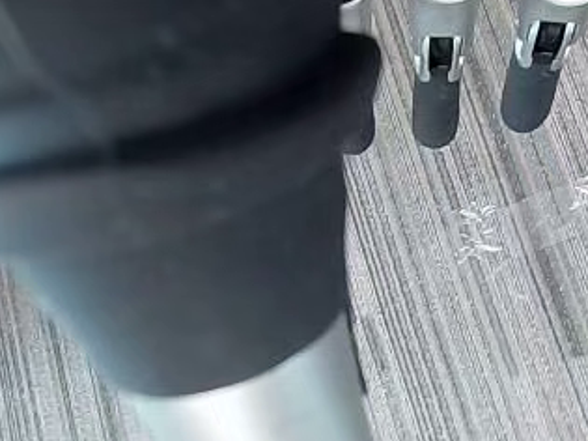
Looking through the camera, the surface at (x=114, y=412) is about 814 millimeters away.
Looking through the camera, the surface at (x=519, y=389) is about 555 millimeters away.
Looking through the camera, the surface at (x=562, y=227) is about 557 millimeters away.
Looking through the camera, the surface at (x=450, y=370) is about 592 millimeters away.
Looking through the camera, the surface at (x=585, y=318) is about 534 millimeters away.
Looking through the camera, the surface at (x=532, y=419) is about 545 millimeters away.
